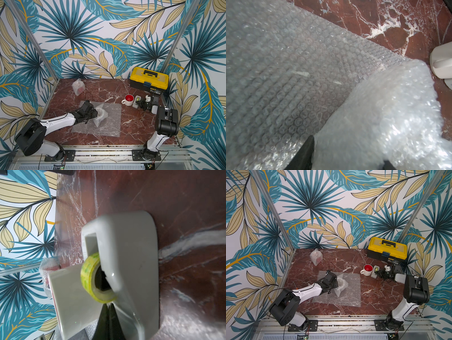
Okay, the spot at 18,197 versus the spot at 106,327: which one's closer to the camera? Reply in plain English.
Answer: It's the spot at 106,327.
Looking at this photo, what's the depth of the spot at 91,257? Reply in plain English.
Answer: Looks like 8.0cm.
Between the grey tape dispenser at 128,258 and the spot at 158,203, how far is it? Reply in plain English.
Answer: About 5.1cm apart.
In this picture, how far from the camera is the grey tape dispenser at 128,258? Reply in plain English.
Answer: Roughly 6.8cm from the viewpoint.
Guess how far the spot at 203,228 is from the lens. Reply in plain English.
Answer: Approximately 6.4cm.
